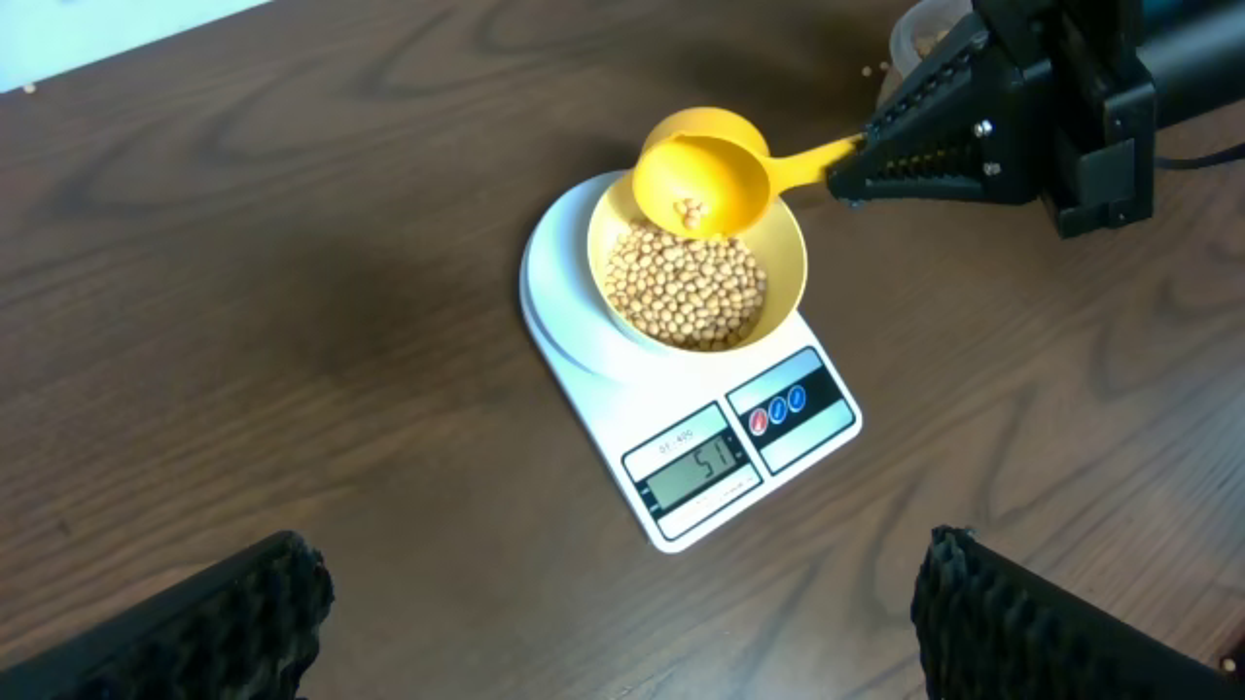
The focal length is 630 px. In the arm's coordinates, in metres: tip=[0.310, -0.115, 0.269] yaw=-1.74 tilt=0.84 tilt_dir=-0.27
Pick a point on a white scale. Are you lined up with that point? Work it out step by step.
White scale: at (711, 457)
Going straight down, the gripper lands at: (568, 594)
Gap right in the picture: about 0.078 m
Gap up in the picture: about 0.075 m
Picture right, in the arm's axes = (cos(yaw), sin(yaw)) = (cos(-1.74), sin(-1.74)) = (-0.168, -0.986)
Picture up, in the arm's axes = (-sin(yaw), cos(yaw)) = (0.986, -0.168)
Move = gap right * picture right + gap up * picture up = 0.078 * (-0.168, -0.986) + 0.075 * (0.986, -0.168) = (0.061, -0.090) m
Target = tip + move = (0.310, -0.115) + (0.061, -0.090) = (0.371, -0.205) m
Distance to move = sqrt(0.061^2 + (-0.090)^2) = 0.109 m
Lined up (within 0.02 m)? 0.109 >= 0.02, so no
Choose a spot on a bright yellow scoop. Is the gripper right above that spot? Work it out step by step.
Bright yellow scoop: at (703, 174)
Going straight down, the gripper lands at: (568, 594)
Gap right in the picture: about 0.051 m
Gap up in the picture: about 0.186 m
Picture right, in the arm's axes = (cos(yaw), sin(yaw)) = (cos(-1.74), sin(-1.74)) = (-0.168, -0.986)
Picture up, in the arm's axes = (-sin(yaw), cos(yaw)) = (0.986, -0.168)
Move = gap right * picture right + gap up * picture up = 0.051 * (-0.168, -0.986) + 0.186 * (0.986, -0.168) = (0.175, -0.082) m
Target = tip + move = (0.310, -0.115) + (0.175, -0.082) = (0.485, -0.197) m
Distance to move = sqrt(0.175^2 + (-0.082)^2) = 0.193 m
Lined up (within 0.02 m)? 0.193 >= 0.02, so no
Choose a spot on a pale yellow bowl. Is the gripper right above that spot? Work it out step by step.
Pale yellow bowl: at (781, 253)
Going straight down, the gripper lands at: (568, 594)
Gap right in the picture: about 0.111 m
Gap up in the picture: about 0.183 m
Picture right, in the arm's axes = (cos(yaw), sin(yaw)) = (cos(-1.74), sin(-1.74)) = (-0.168, -0.986)
Picture up, in the arm's axes = (-sin(yaw), cos(yaw)) = (0.986, -0.168)
Move = gap right * picture right + gap up * picture up = 0.111 * (-0.168, -0.986) + 0.183 * (0.986, -0.168) = (0.162, -0.140) m
Target = tip + move = (0.310, -0.115) + (0.162, -0.140) = (0.472, -0.255) m
Distance to move = sqrt(0.162^2 + (-0.140)^2) = 0.214 m
Lined up (within 0.02 m)? 0.214 >= 0.02, so no
